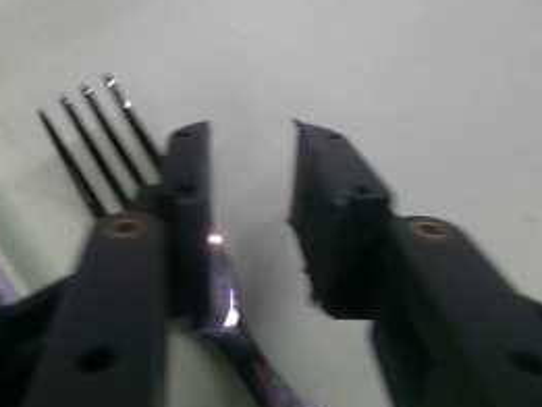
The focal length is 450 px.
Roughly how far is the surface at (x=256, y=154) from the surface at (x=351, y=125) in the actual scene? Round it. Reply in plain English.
The distance of the surface at (x=256, y=154) from the surface at (x=351, y=125) is about 0.03 m.
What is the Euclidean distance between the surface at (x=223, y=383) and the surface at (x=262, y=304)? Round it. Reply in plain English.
The segment joining the surface at (x=223, y=383) and the surface at (x=262, y=304) has a length of 0.02 m.
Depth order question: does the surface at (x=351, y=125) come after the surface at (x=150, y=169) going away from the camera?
yes
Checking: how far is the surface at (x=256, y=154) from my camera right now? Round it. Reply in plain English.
The z-distance from the camera to the surface at (x=256, y=154) is 0.13 m.
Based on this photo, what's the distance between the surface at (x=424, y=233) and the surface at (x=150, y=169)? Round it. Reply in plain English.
The segment joining the surface at (x=424, y=233) and the surface at (x=150, y=169) has a length of 0.07 m.
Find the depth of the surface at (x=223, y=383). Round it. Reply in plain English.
The camera sees the surface at (x=223, y=383) at a depth of 0.11 m.
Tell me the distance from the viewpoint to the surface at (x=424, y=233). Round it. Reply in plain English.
The estimated depth of the surface at (x=424, y=233) from the camera is 0.08 m.
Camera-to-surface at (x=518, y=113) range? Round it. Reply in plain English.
The scene depth at the surface at (x=518, y=113) is 0.16 m.
